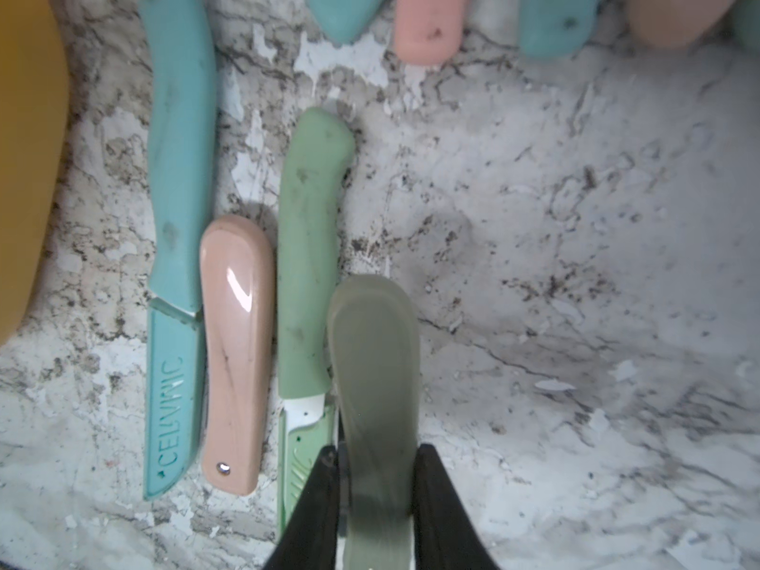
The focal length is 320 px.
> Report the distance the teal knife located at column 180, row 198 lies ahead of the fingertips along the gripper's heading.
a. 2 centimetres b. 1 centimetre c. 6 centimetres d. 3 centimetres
d
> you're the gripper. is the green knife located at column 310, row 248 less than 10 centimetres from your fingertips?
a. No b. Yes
b
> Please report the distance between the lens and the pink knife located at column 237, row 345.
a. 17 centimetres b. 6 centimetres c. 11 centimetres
c
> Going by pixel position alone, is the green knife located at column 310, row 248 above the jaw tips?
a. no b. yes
b
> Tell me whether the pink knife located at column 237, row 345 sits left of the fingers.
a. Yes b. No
a
